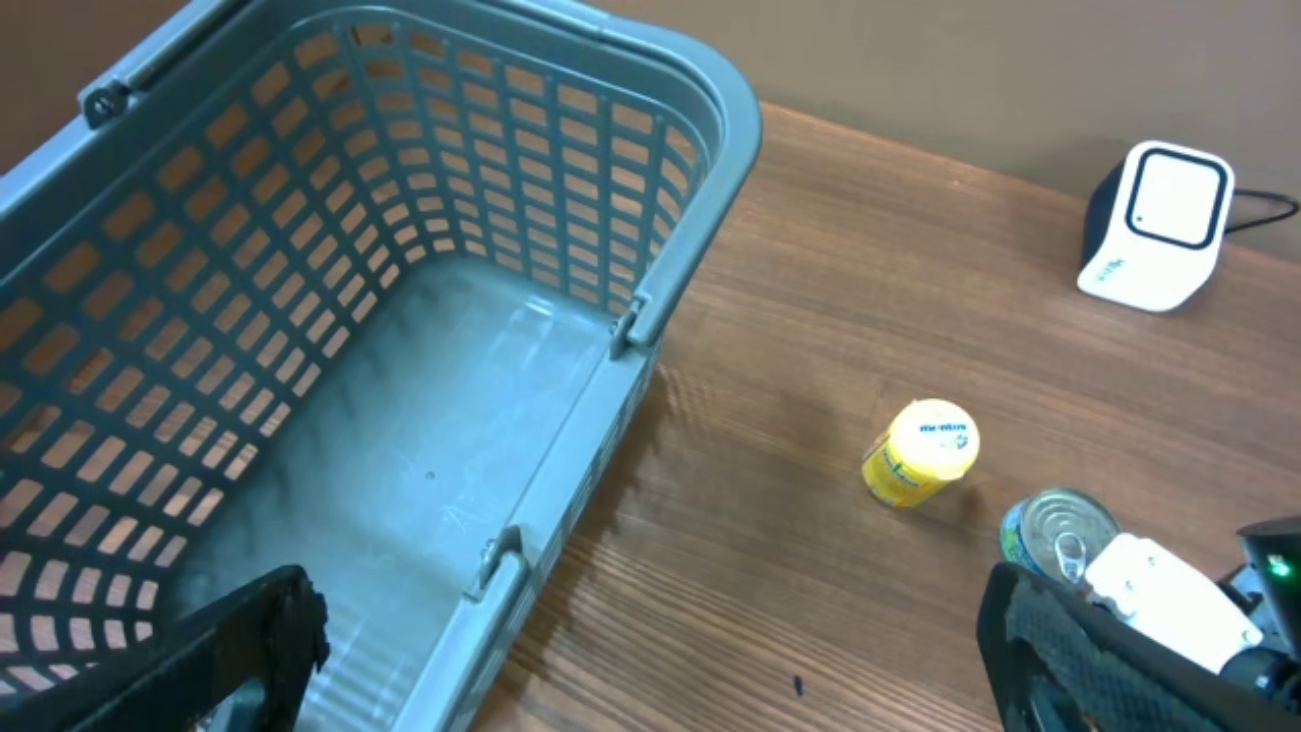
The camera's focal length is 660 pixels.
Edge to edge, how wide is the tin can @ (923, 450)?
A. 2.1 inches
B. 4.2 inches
A
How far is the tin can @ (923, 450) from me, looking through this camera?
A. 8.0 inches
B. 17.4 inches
B
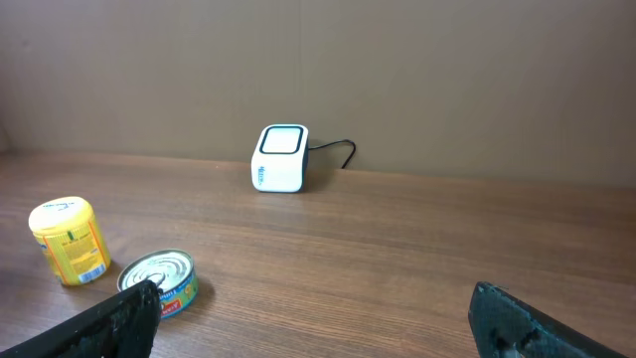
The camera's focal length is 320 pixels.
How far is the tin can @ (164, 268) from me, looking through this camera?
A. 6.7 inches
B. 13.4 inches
B
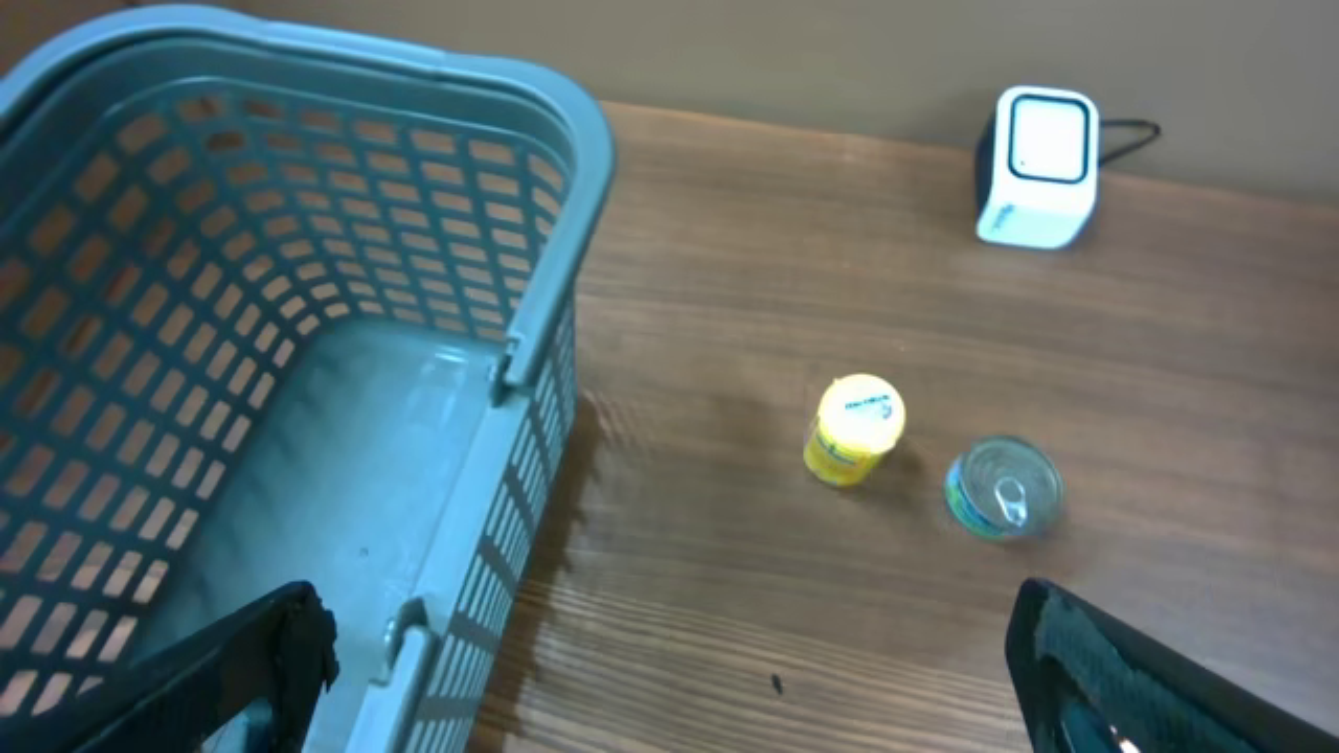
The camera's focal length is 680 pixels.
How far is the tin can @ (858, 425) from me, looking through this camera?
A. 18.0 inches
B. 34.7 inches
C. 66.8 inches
A
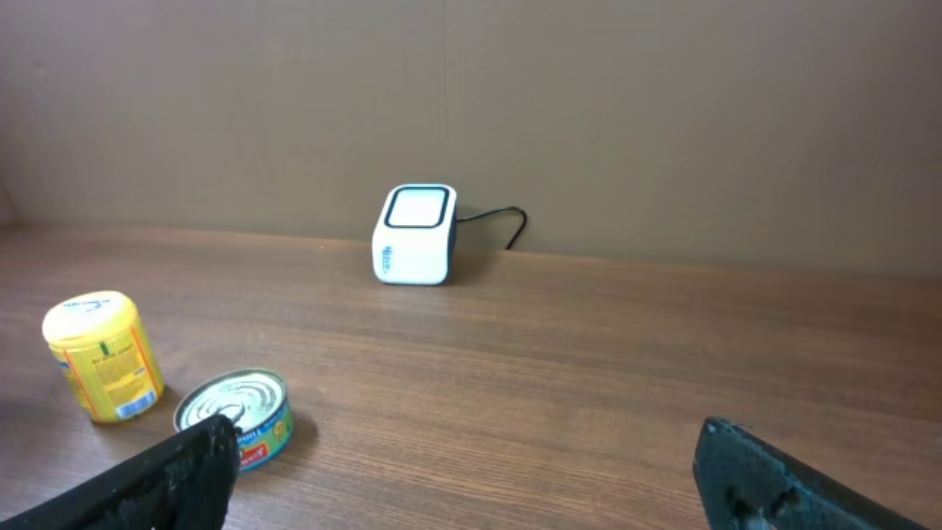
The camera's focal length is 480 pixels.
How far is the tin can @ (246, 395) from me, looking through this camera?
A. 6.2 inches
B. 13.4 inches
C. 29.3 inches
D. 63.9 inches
B
